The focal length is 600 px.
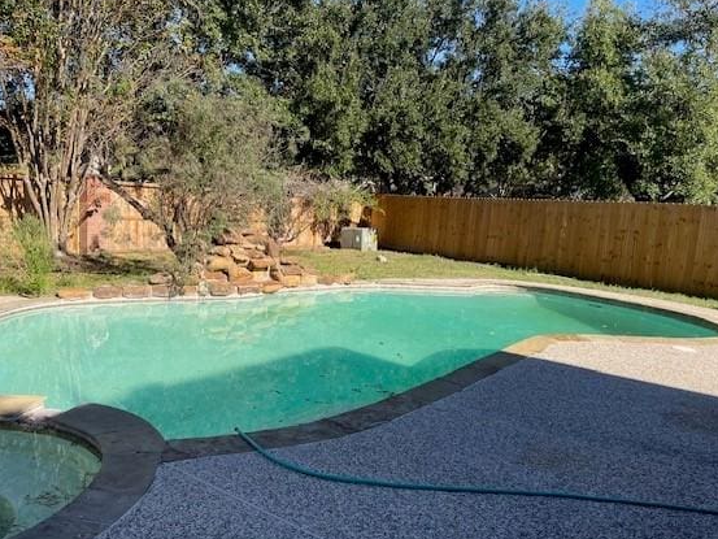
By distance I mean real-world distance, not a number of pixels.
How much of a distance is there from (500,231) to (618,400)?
407 inches

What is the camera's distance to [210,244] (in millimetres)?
9567

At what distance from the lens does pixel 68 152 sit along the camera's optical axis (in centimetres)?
1081

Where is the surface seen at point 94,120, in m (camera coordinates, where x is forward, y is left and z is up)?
(10.82, 4.82, 2.72)

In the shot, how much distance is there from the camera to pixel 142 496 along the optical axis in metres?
2.82

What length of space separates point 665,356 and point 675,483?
340 cm

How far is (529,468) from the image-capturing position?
3.45 metres

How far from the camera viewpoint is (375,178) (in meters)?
19.7

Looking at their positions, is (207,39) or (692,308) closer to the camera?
(692,308)

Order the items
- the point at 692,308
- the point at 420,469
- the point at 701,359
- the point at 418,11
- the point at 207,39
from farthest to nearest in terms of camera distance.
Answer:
the point at 418,11 > the point at 207,39 > the point at 692,308 > the point at 701,359 > the point at 420,469

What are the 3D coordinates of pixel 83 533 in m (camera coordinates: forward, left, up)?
(2.48, 1.14, -1.10)

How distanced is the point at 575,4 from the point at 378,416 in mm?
18927

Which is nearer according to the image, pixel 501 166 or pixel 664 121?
pixel 664 121

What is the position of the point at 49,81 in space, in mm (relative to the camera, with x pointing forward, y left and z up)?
(10120, 5271, 3212)

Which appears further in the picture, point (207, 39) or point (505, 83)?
point (505, 83)

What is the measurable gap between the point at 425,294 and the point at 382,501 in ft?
26.1

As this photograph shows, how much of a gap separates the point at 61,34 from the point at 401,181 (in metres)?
11.8

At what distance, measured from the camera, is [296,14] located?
16.3 meters

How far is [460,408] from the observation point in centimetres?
447

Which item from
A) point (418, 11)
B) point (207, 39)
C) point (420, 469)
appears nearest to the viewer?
point (420, 469)

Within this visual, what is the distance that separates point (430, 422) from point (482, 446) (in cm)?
48

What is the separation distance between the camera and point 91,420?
12.1 feet

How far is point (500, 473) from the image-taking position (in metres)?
3.35
